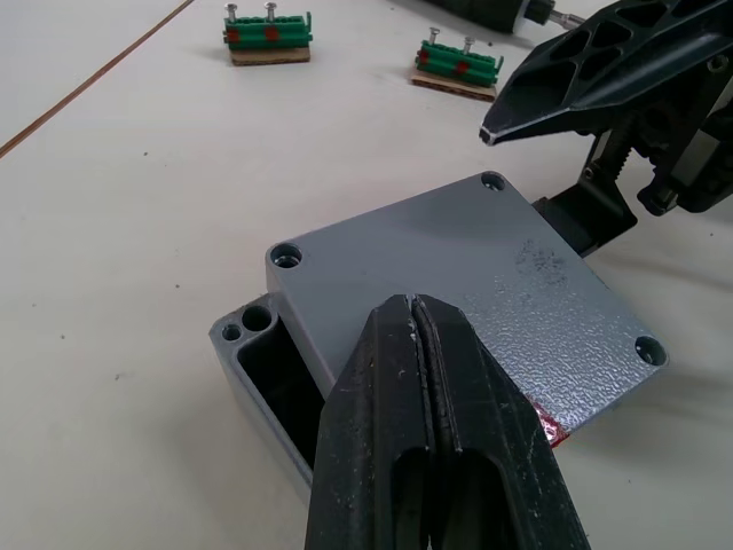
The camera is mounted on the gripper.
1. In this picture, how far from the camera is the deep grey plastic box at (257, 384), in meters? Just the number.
0.113
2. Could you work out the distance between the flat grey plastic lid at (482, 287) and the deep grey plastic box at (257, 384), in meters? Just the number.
0.062
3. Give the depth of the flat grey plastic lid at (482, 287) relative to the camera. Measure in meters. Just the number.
0.113
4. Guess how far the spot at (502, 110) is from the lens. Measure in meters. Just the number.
0.124
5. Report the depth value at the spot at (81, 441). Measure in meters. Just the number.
0.129
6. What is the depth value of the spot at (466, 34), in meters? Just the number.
0.294
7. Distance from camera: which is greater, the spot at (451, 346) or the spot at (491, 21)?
spot at (491, 21)
